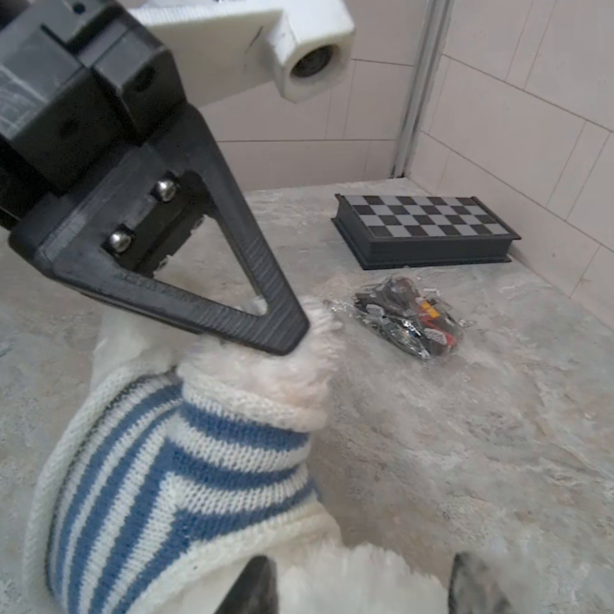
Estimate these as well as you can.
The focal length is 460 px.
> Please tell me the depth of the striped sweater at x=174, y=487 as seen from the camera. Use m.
0.155 m or so.
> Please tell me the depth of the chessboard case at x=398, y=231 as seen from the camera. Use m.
0.603 m or so.
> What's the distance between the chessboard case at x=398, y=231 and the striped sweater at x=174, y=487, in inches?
Straight line: 19.3 in.
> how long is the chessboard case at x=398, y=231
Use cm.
Approximately 25.9 cm.
